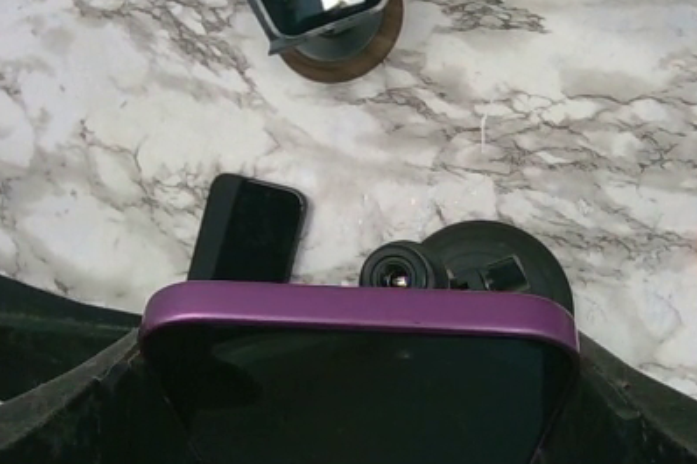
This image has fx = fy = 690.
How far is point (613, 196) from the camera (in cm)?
42.3
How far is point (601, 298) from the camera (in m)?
0.419
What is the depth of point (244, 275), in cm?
46.1
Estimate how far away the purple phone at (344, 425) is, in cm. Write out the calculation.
Physical size ≈ 6.8 cm
Opposite edges: (183, 419), (543, 434)
Size in pixels = √((543 − 183)² + (434 − 419)²) = 360 px
Depth = focal length × physical size / size in pixels = 690 × 6.8 / 360 = 13.0 cm
